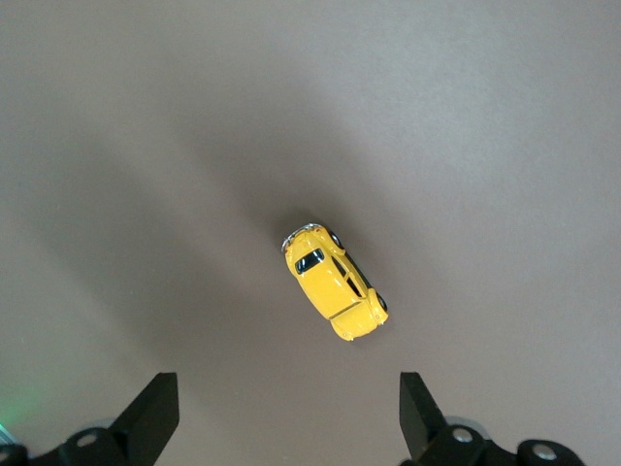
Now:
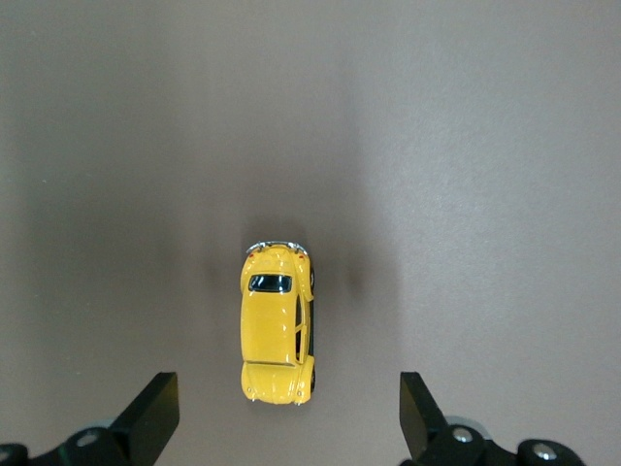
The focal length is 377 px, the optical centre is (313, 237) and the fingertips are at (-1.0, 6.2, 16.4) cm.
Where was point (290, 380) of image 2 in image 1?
[366, 312]
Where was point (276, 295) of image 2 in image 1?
[318, 265]
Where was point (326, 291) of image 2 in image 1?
[351, 240]
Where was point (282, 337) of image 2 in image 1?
[340, 289]
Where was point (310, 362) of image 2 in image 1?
[371, 292]
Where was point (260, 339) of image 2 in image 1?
[328, 299]
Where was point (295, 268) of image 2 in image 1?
[318, 240]
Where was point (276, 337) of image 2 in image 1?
[336, 292]
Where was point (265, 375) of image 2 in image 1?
[348, 319]
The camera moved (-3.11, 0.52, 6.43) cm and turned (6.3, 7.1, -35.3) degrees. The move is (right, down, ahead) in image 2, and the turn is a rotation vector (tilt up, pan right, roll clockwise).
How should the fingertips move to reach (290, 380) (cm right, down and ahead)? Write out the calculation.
In image 1: (366, 312)
Lens distortion: small
With the camera's turn undone = (366, 312) rotated by (-6.3, -7.1, 35.3) degrees = (256, 357)
Disparity in x = 256 − 290 = -34 px
Pixels from centre = 256 − 313 = -57 px
Depth = (focal length × move right − pixels from centre × move ahead) ÷ disparity = (377 × (-3.11) − (-57) × 6.43) ÷ (-34) = (-1172.47 − (-366.51)) ÷ (-34) = -805.96 ÷ (-34) = 23.7 cm
Right of the camera = (x − centre x) × depth ÷ focal length = (290 − 313) × 23.7 ÷ 377 = -1.4 cm
Down from the camera = (y − centre y) × depth ÷ focal length = (380 − 237) × 23.7 ÷ 377 = 9.0 cm
From the fingertips = (right, down, depth) − fingertips = (-1.4, 9.0, 23.7) − (-1.0, 6.2, 16.4) = (-0.4, 2.8, 7.3) cm
Between the fingers? no
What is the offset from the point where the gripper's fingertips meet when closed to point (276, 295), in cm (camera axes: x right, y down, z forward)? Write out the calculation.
In image 1: (318, 265)
Lens distortion: small
With the camera's turn undone = (318, 265) rotated by (-6.3, -7.1, 35.3) degrees = (244, 289)
Disparity in x = 244 − 276 = -32 px
Pixels from centre = 244 − 313 = -69 px
Depth = (focal length × move right − pixels from centre × move ahead) ÷ disparity = (377 × (-3.11) − (-69) × 6.43) ÷ (-32) = (-1172.47 − (-443.67)) ÷ (-32) = -728.8 ÷ (-32) = 22.8 cm
Right of the camera = (x − centre x) × depth ÷ focal length = (276 − 313) × 22.8 ÷ 377 = -2.2 cm
Down from the camera = (y − centre y) × depth ÷ focal length = (295 − 237) × 22.8 ÷ 377 = 3.5 cm
From the fingertips = (right, down, depth) − fingertips = (-2.2, 3.5, 22.8) − (-1.0, 6.2, 16.4) = (-1.2, -2.7, 6.4) cm
Between the fingers? no
